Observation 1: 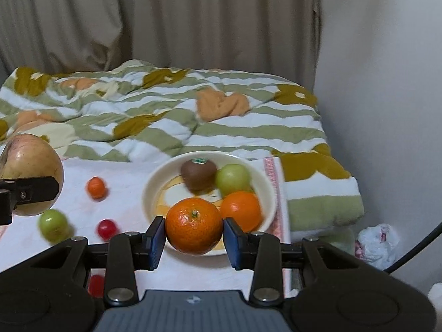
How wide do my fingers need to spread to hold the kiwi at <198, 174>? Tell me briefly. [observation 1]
I'd say 2.2 in.
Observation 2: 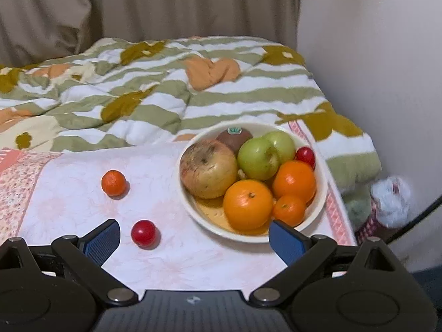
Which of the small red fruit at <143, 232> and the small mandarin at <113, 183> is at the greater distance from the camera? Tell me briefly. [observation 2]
My answer is the small mandarin.
